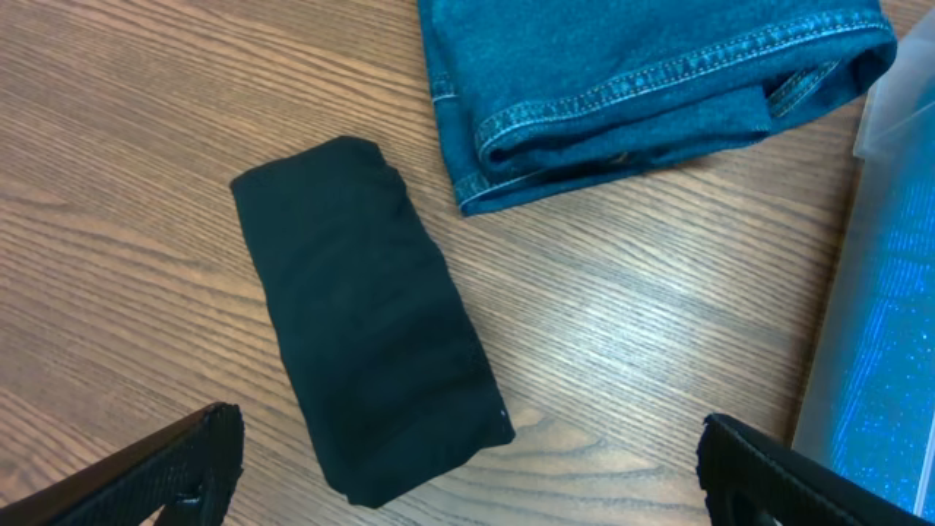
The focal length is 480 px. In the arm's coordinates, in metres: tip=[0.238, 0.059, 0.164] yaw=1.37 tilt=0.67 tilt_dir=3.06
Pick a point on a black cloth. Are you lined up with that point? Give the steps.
Black cloth: pixel (387, 367)
Spot straight below the gripper: (492, 392)
Error right in the image: about -0.052 m
Error up in the image: about 0.011 m
Image right, in the arm's axes = (cos(yaw), sin(yaw)) = (cos(1.37), sin(1.37)) = (0.199, 0.980)
Image up, in the arm's axes = (-sin(yaw), cos(yaw)) = (-0.980, 0.199)
Move = error right * image right + error up * image up = -0.052 * (0.199, 0.980) + 0.011 * (-0.980, 0.199) = (-0.021, -0.049) m
Target = tip + move = (0.238, 0.059) + (-0.021, -0.049) = (0.217, 0.010) m
Length of the move = sqrt((-0.021)^2 + (-0.049)^2) = 0.053 m
Lined up (within 0.02 m)? 0.053 >= 0.02, so no
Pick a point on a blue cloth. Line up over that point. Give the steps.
Blue cloth: pixel (592, 89)
Spot straight below the gripper: (492, 392)
Error right in the image: about 0.047 m
Error up in the image: about 0.136 m
Image right, in the arm's axes = (cos(yaw), sin(yaw)) = (cos(1.37), sin(1.37)) = (0.199, 0.980)
Image up, in the arm's axes = (-sin(yaw), cos(yaw)) = (-0.980, 0.199)
Move = error right * image right + error up * image up = 0.047 * (0.199, 0.980) + 0.136 * (-0.980, 0.199) = (-0.124, 0.073) m
Target = tip + move = (0.238, 0.059) + (-0.124, 0.073) = (0.114, 0.132) m
Length of the move = sqrt((-0.124)^2 + 0.073^2) = 0.144 m
Lined up already (within 0.02 m)? 0.144 >= 0.02, so no
